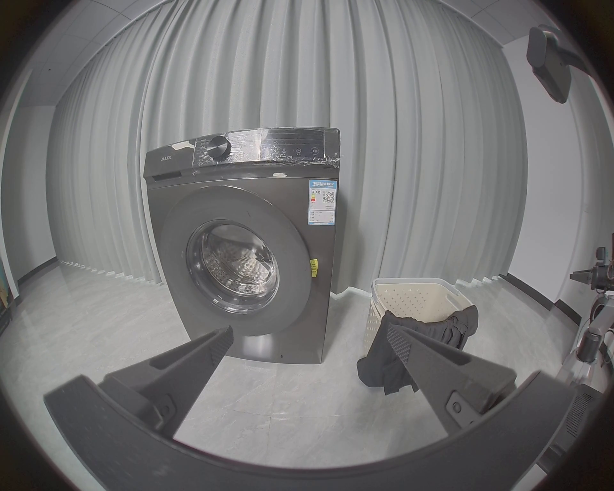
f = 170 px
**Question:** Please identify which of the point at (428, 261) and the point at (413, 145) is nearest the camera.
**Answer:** The point at (413, 145)

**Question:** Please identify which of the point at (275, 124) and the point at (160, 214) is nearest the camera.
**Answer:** The point at (160, 214)

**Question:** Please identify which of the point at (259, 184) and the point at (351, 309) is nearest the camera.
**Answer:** The point at (259, 184)

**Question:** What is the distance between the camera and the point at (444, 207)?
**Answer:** Approximately 37.4 inches

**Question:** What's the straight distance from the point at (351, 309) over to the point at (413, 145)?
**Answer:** Approximately 41.8 inches

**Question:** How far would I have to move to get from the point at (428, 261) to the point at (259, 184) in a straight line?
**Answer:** Approximately 50.8 inches

